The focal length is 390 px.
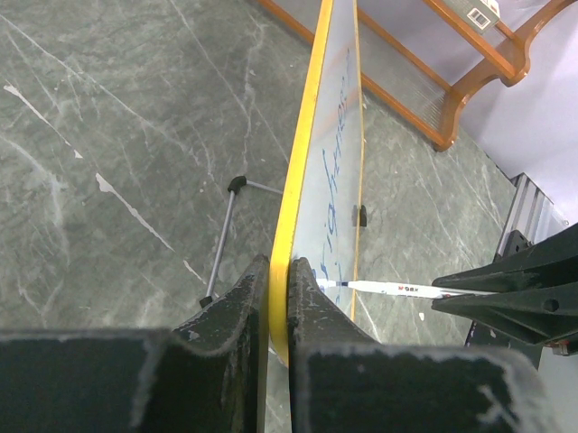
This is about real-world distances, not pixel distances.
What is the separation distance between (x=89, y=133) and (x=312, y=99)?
0.283 metres

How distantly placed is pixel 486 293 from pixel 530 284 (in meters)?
0.030

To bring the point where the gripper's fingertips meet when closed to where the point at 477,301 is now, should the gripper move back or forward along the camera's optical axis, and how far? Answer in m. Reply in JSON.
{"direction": "forward", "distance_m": 0.118}

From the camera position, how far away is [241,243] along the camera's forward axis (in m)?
0.399

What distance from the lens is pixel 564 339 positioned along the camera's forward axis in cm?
26.1

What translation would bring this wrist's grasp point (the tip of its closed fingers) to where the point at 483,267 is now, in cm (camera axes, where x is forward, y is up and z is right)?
(12.6, -1.8, 14.2)

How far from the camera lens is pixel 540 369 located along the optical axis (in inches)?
21.26

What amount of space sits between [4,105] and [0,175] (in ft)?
0.233

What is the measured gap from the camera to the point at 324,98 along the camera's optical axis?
7.65 inches

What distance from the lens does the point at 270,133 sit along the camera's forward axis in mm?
486

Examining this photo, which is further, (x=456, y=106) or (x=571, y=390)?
(x=456, y=106)

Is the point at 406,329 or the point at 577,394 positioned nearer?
the point at 406,329

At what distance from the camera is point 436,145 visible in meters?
0.665

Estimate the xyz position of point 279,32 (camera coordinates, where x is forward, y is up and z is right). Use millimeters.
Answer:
(591, 279, -14)

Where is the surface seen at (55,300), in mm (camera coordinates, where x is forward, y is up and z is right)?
(300, -65, -179)

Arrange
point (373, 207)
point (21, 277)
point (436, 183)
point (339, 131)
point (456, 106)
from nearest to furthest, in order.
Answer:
point (339, 131), point (21, 277), point (373, 207), point (436, 183), point (456, 106)

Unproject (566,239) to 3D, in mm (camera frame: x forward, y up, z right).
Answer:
(240, -15, 176)

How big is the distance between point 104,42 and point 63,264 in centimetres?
25.5

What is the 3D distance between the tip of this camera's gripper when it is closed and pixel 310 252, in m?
0.023

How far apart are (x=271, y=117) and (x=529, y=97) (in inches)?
20.29

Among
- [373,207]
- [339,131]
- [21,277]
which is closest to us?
[339,131]

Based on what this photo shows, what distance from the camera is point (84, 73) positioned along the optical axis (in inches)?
15.64

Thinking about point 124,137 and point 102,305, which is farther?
point 124,137

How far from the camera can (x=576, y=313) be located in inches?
8.71

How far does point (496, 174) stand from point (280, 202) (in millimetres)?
499

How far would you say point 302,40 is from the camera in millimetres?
605

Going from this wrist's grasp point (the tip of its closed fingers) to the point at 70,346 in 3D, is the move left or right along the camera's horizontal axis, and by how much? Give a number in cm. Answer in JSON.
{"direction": "left", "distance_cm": 1.7}
